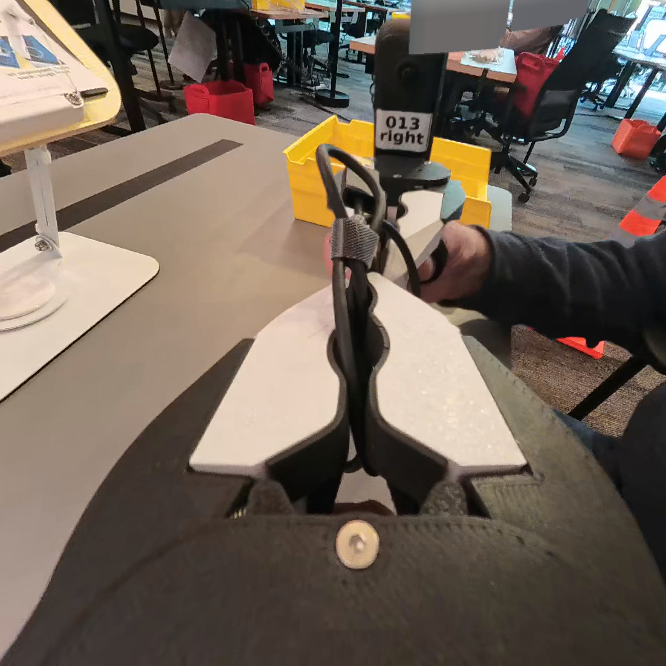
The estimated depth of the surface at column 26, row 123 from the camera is 11 in.
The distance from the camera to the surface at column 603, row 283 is 13 in.
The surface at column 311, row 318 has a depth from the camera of 4 in.
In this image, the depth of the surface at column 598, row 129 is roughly 157 in.
